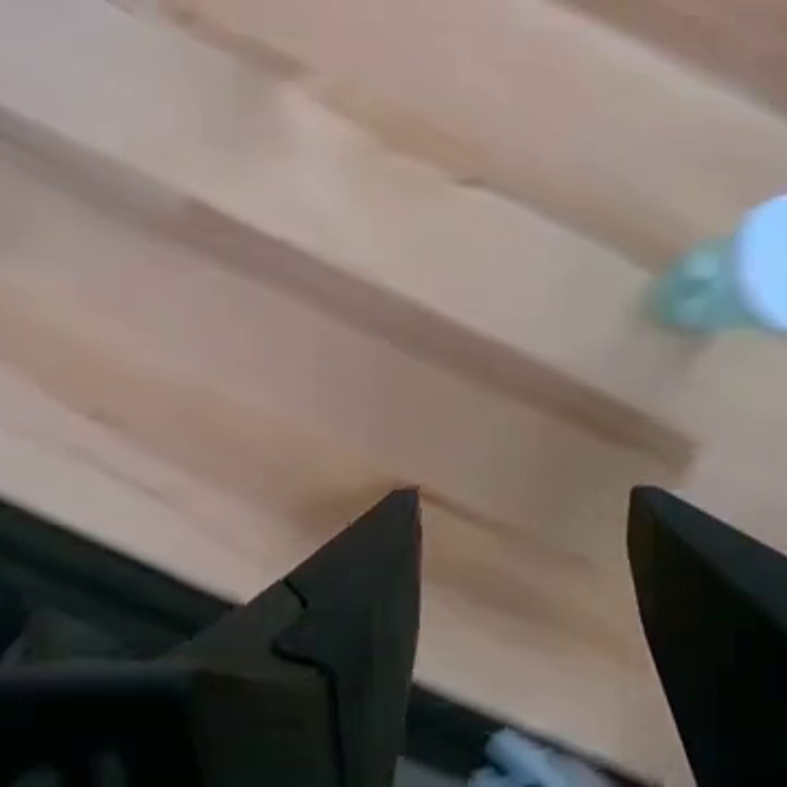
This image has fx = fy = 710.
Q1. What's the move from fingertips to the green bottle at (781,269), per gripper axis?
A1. 4.7 cm right, then 3.1 cm up, then 3.4 cm forward

